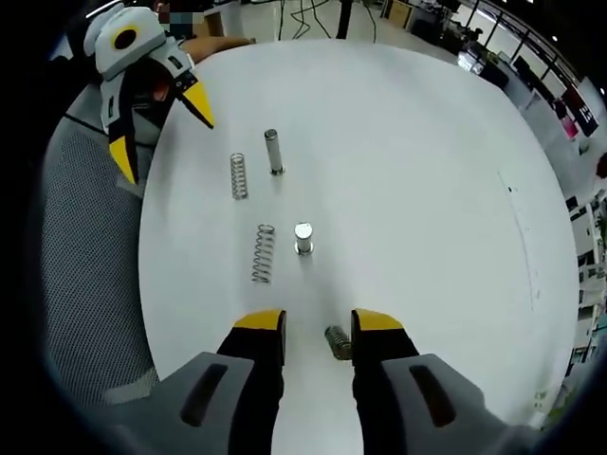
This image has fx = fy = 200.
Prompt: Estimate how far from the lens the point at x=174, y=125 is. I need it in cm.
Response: The depth is 23.6 cm.

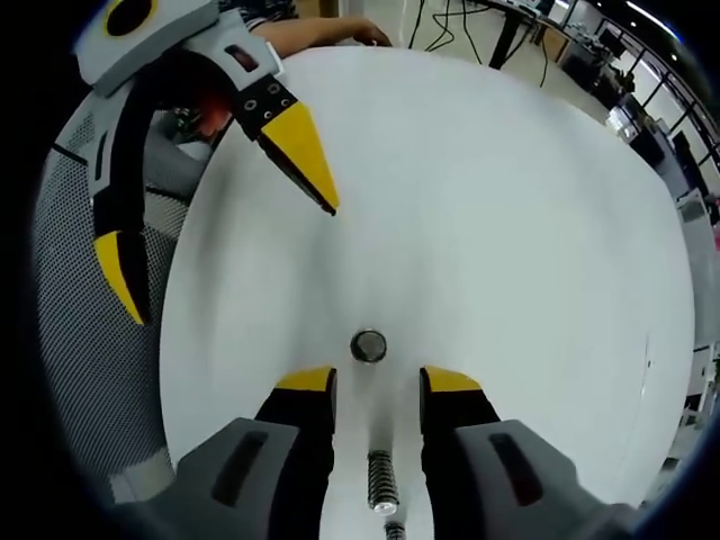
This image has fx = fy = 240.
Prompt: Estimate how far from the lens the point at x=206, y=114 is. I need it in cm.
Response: The depth is 9.2 cm.

